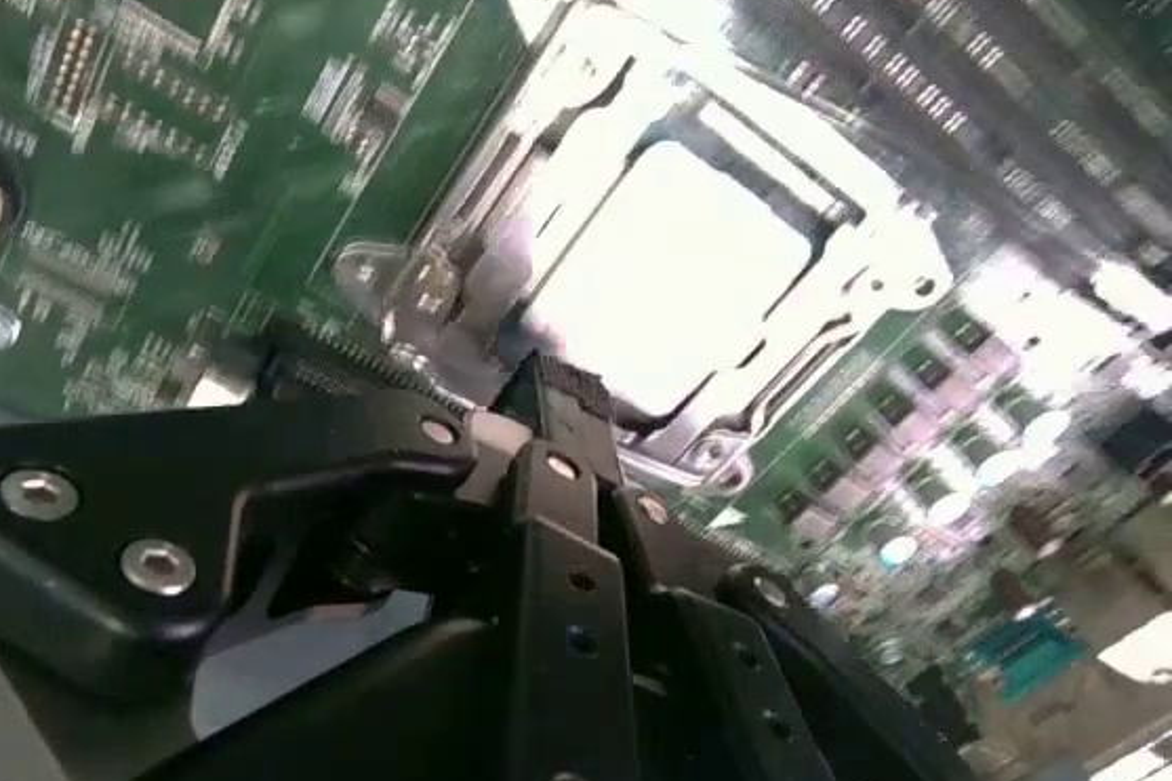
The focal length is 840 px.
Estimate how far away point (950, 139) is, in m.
0.147
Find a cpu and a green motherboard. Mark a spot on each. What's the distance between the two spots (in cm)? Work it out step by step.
Cpu: at (678, 268), depth ≈ 15.1 cm
Green motherboard: at (228, 123), depth ≈ 13.9 cm
Difference across the image ≈ 8.1 cm
Depth difference = 15.1 - 13.9 = 1.2 cm
Total distance = √(difference across the image² + depth difference²) = √(8.1² + 1.2²) = 8.2 cm
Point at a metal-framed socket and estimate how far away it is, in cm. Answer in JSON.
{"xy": [459, 186], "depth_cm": 14.4}
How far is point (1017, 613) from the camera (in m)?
0.210
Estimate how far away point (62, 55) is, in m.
0.131
